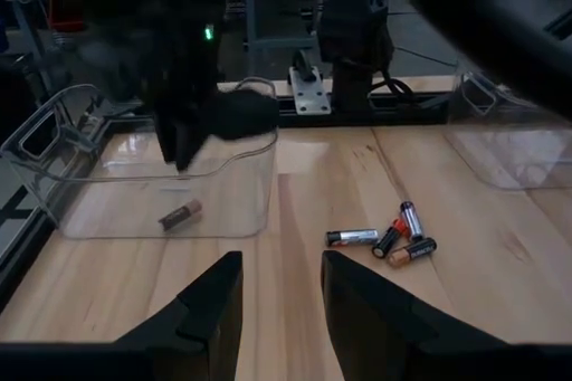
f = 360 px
- TCP to the small grey battery @ (408,212) along tool axis: 10 inches
- jaw tip to the small black-and-copper cylindrical battery @ (420,247) distance: 11 inches
- lateral correction for the small grey battery @ (408,212): right
